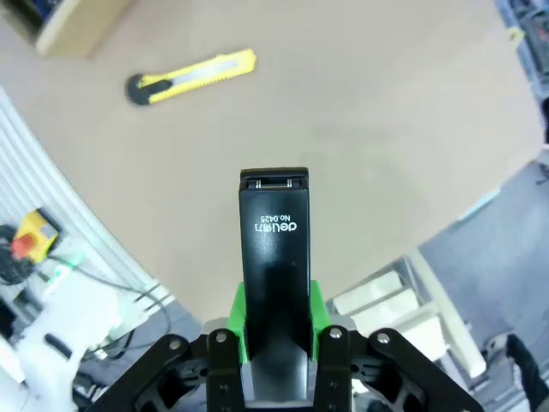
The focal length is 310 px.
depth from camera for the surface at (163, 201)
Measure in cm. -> It's roughly 36.6 cm from the lens.
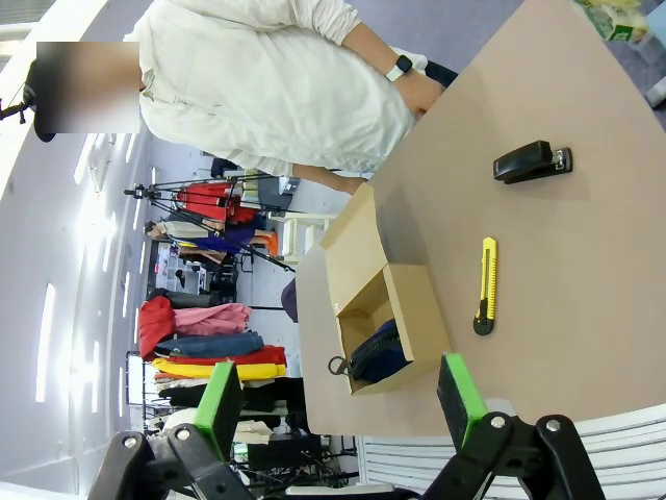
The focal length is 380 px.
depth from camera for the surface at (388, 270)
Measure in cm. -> It's roughly 65.3 cm from the lens.
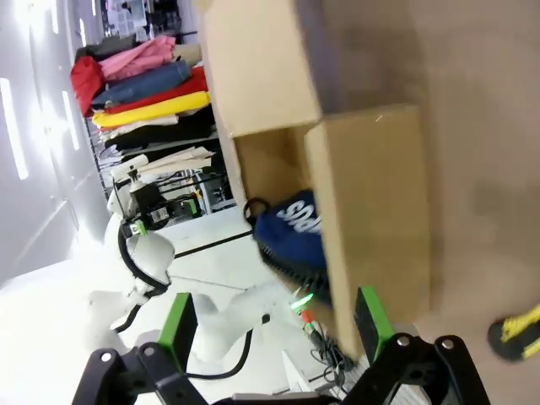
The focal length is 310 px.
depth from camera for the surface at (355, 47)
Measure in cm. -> It's roughly 23.5 cm from the lens.
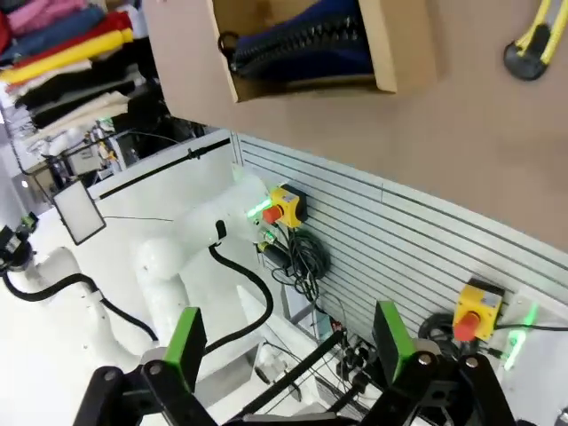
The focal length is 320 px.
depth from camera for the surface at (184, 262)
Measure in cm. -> It's roughly 71.6 cm from the lens.
